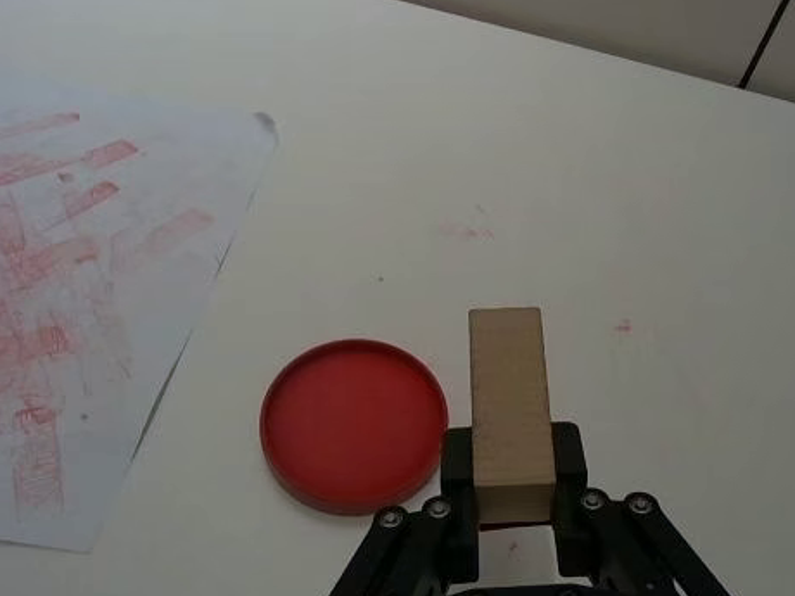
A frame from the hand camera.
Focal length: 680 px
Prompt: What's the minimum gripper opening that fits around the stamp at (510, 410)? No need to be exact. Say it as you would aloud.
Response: two centimetres

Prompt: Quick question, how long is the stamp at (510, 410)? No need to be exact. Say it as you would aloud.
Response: five centimetres

